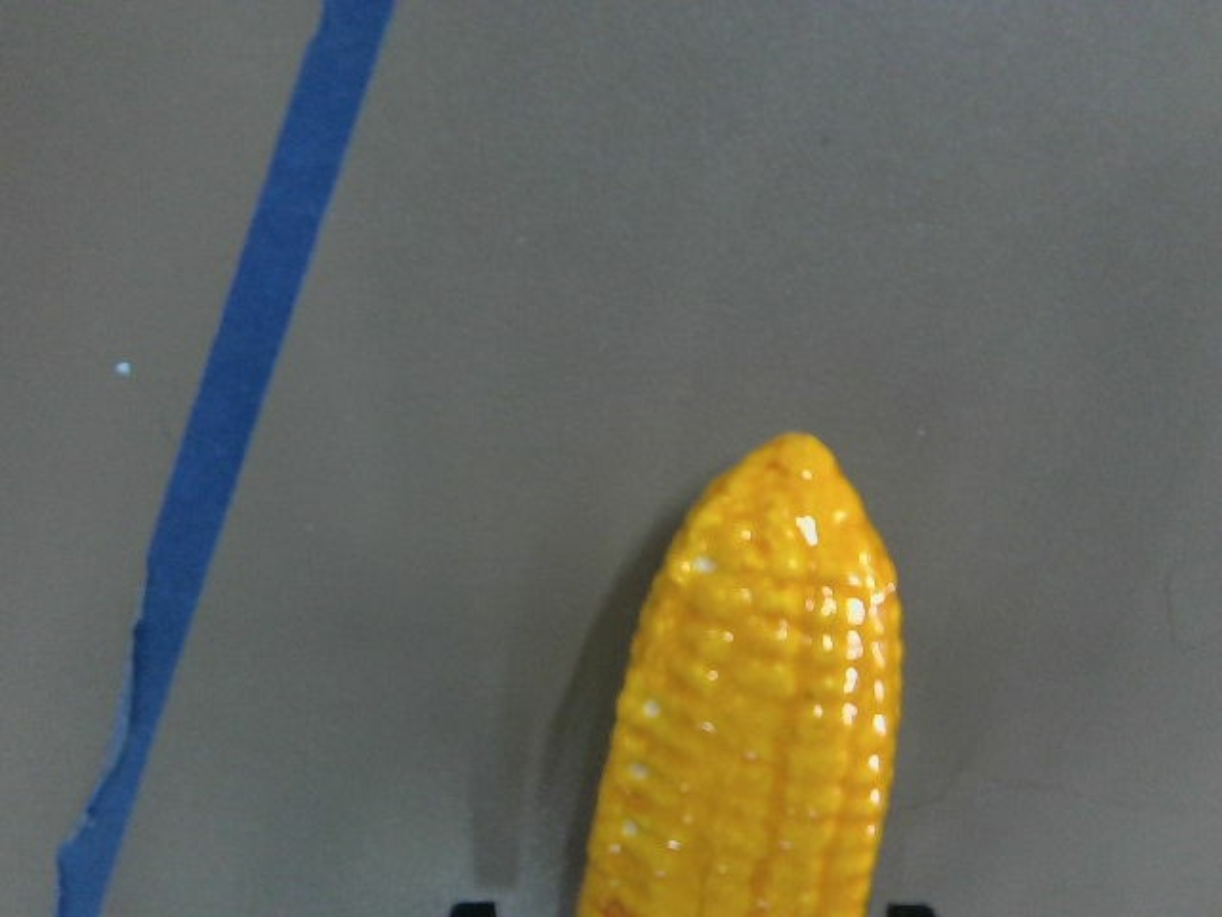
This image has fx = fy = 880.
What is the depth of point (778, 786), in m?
0.117
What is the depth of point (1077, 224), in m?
0.136
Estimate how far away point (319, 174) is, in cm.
13.3
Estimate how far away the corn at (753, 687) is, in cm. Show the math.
Real size: about 3.9 cm
Edges: (629, 663), (900, 717)
Size in the image = sqrt((900 - 629)^2 + (717 - 663)^2) = 276 px
Distance from the camera = focal length * real size / size in the image = 880 * 3.9 / 276 = 12.4 cm
